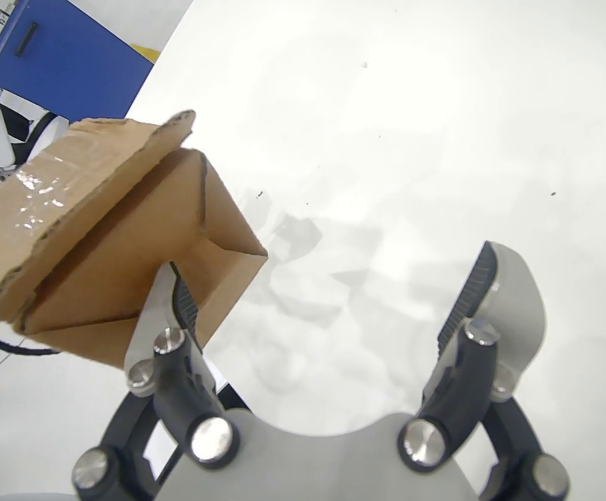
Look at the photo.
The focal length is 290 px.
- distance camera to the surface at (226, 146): 43.9 cm
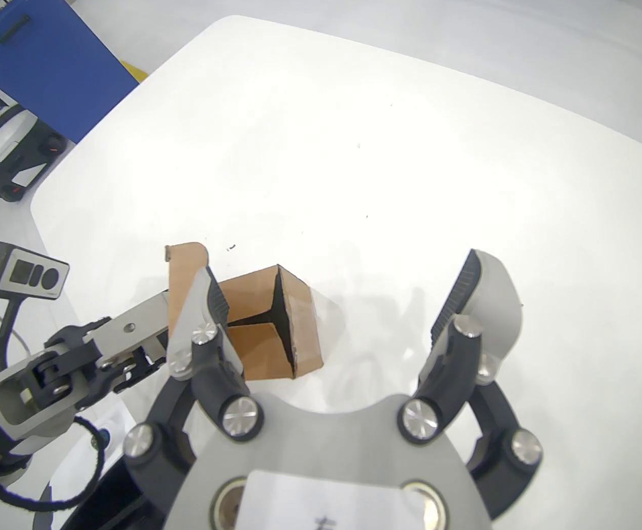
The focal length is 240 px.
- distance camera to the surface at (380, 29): 137.9 cm
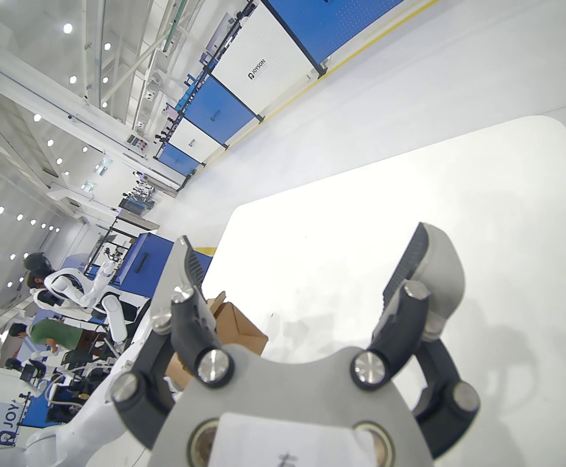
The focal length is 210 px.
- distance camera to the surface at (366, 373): 5.3 cm
